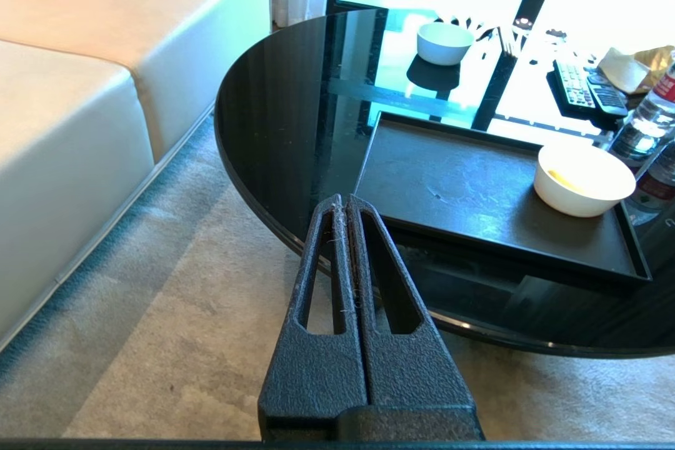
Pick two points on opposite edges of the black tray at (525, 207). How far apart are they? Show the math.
True size ≈ 36.5 cm
Opposite edges: (366, 156), (638, 243)
Size in pixels = √((638 - 366)² + (243 - 156)²) = 286 px
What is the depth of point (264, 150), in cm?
61.2
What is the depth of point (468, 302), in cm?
45.1
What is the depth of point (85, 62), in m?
0.83
